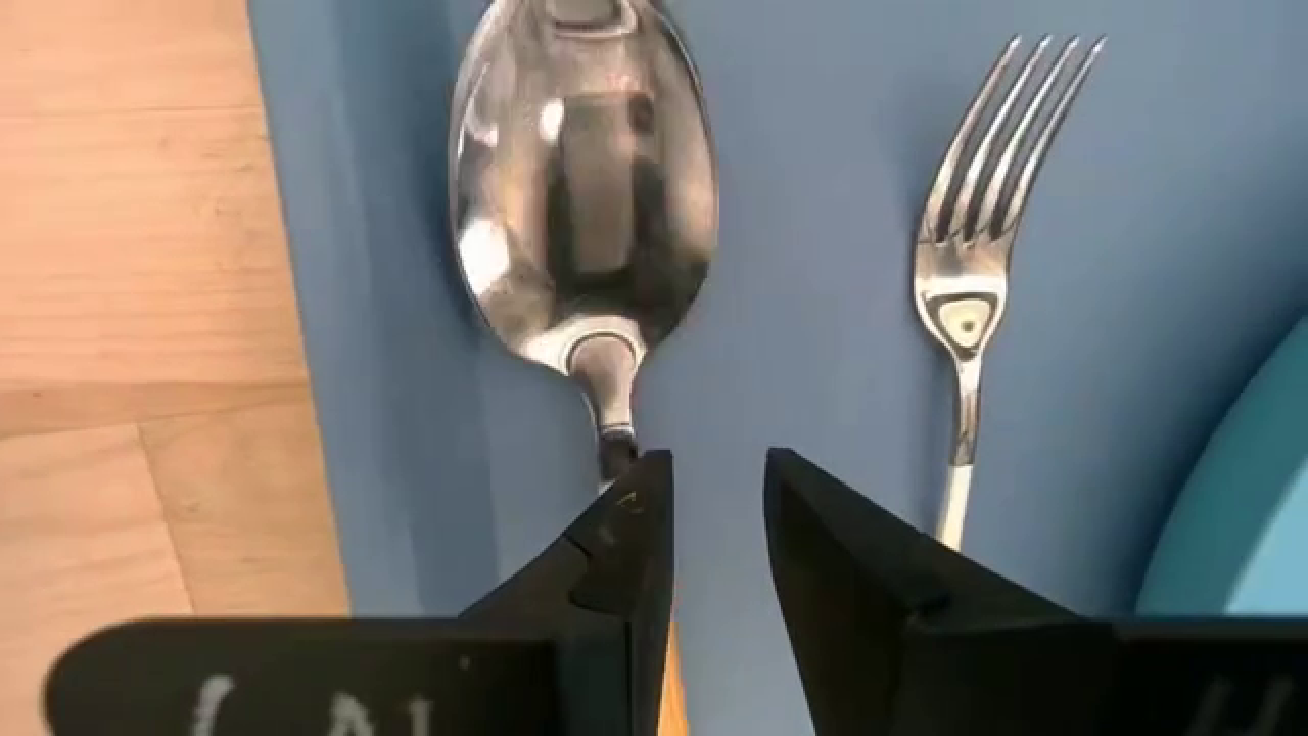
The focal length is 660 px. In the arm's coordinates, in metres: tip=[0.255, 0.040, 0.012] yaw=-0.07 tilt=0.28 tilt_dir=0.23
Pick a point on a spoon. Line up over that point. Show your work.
Spoon: at (583, 205)
Going straight down, the gripper lands at: (676, 436)
Error right in the picture ≈ -0.018 m
Error up in the picture ≈ 0.046 m
Picture right, in the arm's axes = (cos(yaw), sin(yaw)) = (cos(-0.07), sin(-0.07)) = (0.998, -0.070)
Picture up, in the arm's axes = (-sin(yaw), cos(yaw)) = (0.070, 0.998)
Move = error right · picture right + error up · picture up = -0.018 · (0.998, -0.070) + 0.046 · (0.070, 0.998) = (-0.015, 0.047) m
Goal = tip + move = (0.255, 0.040) + (-0.015, 0.047) = (0.240, 0.087) m
Length of the move = √((-0.015)² + 0.047²) = 0.049 m
Lined up before moving (within 0.02 m)? 0.049 ≥ 0.02, so no
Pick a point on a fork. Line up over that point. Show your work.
Fork: at (971, 307)
Going straight down, the gripper lands at: (676, 436)
Error right in the picture ≈ 0.061 m
Error up in the picture ≈ 0.025 m
Picture right, in the arm's axes = (cos(yaw), sin(yaw)) = (cos(-0.07), sin(-0.07)) = (0.998, -0.070)
Picture up, in the arm's axes = (-sin(yaw), cos(yaw)) = (0.070, 0.998)
Move = error right · picture right + error up · picture up = 0.061 · (0.998, -0.070) + 0.025 · (0.070, 0.998) = (0.063, 0.021) m
Goal = tip + move = (0.255, 0.040) + (0.063, 0.021) = (0.318, 0.061) m
Length of the move = √(0.063² + 0.021²) = 0.066 m
Lined up before moving (within 0.02 m)? 0.066 ≥ 0.02, so no
